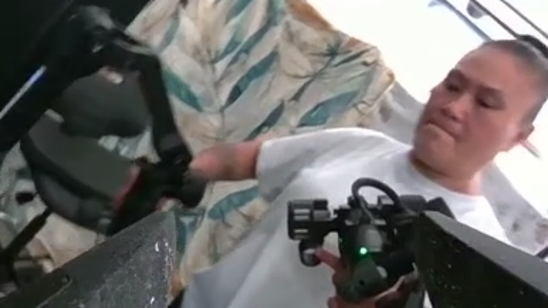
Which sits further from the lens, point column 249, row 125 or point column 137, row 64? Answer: Point column 249, row 125.
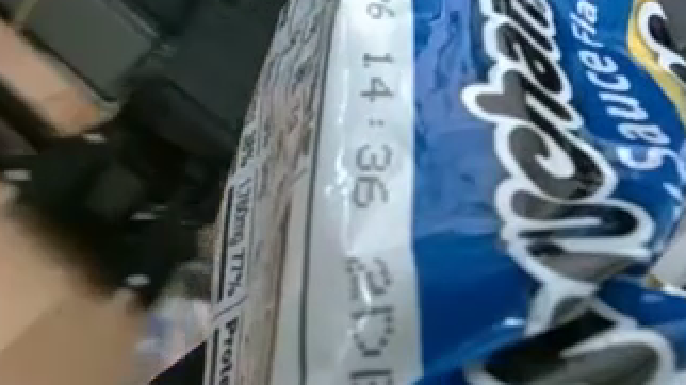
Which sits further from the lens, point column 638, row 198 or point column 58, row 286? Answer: Point column 58, row 286.
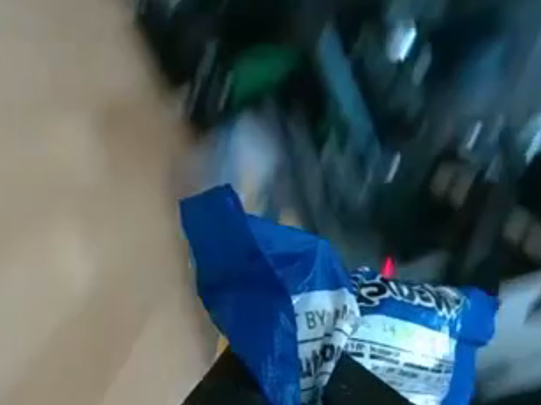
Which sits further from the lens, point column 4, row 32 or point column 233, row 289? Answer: Point column 4, row 32.
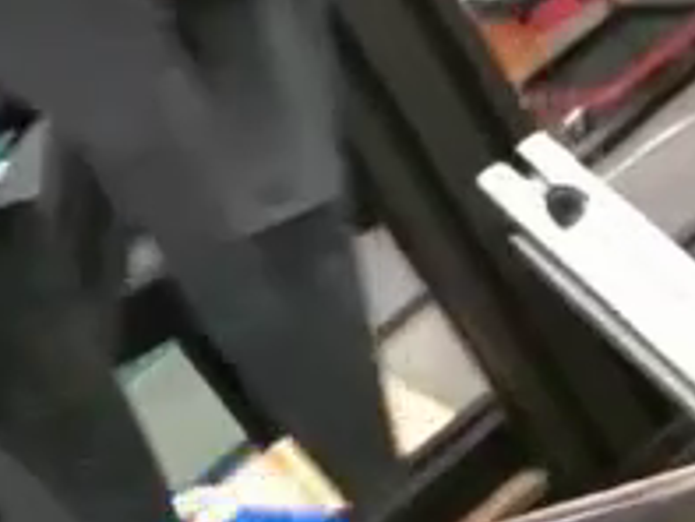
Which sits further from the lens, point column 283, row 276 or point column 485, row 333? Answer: Point column 485, row 333.
